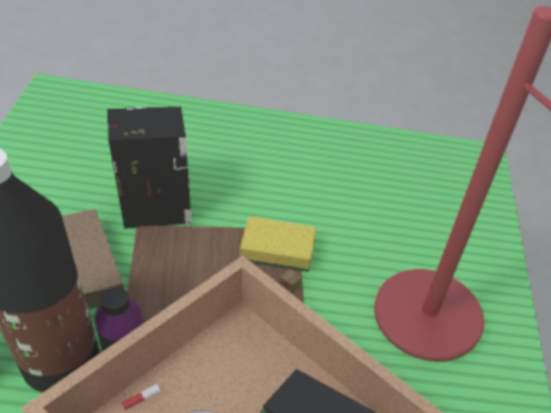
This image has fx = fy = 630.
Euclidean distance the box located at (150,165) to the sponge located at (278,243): 8 inches
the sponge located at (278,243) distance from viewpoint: 35 inches
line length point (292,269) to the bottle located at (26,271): 15 inches
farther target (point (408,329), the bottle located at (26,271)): point (408,329)
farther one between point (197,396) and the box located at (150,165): the box located at (150,165)
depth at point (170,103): 46 inches
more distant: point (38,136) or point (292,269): point (38,136)
